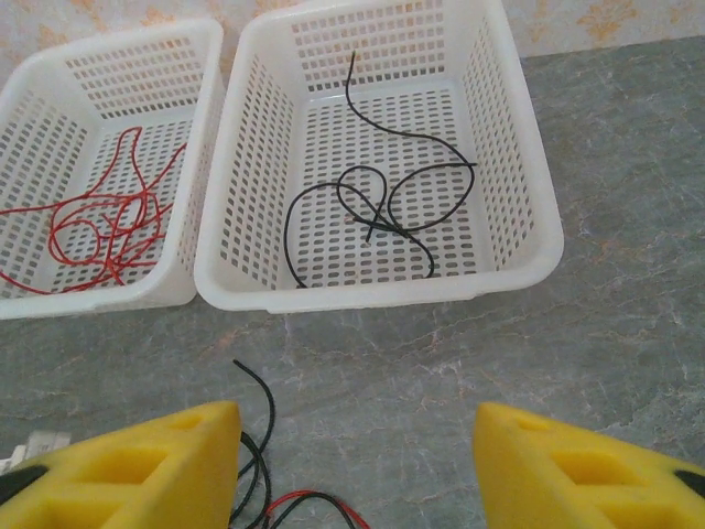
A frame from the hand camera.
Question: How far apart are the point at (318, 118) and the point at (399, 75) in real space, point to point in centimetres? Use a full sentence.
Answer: The estimated distance from the point at (399, 75) to the point at (318, 118) is 10.7 centimeters.

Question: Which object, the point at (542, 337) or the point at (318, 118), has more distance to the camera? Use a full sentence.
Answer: Out of the point at (542, 337) and the point at (318, 118), the one further from the camera is the point at (318, 118).

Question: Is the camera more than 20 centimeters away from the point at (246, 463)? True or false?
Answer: True.

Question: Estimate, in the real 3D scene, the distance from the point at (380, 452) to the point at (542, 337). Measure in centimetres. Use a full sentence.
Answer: Measured point to point, the point at (380, 452) and the point at (542, 337) are 16.2 centimeters apart.

